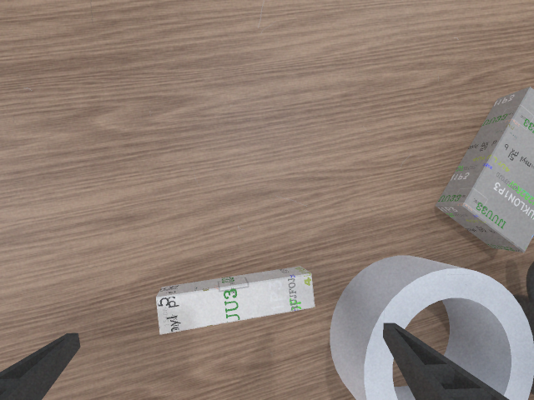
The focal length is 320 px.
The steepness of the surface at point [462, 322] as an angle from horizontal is 90°.
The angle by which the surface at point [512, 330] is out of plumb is 90°.
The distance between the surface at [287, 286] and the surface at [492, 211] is 14.5 centimeters.
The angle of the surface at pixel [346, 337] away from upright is 0°.
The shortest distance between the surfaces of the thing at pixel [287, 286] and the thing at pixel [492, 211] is 10.9 centimeters.
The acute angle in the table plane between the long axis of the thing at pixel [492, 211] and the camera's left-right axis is 56°.
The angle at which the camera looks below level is 80°.
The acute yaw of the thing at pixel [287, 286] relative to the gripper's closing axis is 5°.
